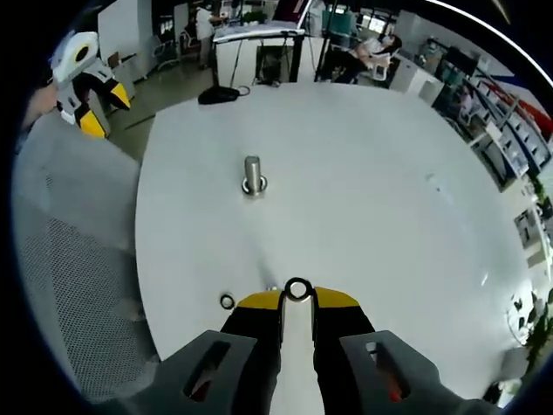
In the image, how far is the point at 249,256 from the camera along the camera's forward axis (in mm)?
225

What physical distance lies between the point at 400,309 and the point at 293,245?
0.185 meters

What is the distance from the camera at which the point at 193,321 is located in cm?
17.8

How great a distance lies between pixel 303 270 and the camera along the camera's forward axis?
0.218 metres

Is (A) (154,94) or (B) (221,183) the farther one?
(A) (154,94)

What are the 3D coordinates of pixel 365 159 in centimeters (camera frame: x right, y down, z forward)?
(17.2, -9.5, 32.3)

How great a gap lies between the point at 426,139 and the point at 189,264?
0.670m

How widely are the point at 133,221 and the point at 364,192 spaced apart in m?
0.408

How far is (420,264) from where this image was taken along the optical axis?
0.718ft

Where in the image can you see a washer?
(297, 289)

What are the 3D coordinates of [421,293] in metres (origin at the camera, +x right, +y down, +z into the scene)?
(0.220, 0.135, 0.194)

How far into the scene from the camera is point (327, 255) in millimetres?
228

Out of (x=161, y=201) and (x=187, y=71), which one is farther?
(x=187, y=71)

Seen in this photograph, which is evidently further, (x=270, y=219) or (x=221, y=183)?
(x=221, y=183)

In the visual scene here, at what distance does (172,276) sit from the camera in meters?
0.204

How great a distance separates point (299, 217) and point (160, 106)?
2.799 metres

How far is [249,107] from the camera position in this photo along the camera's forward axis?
0.397 metres

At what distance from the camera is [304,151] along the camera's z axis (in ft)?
1.055
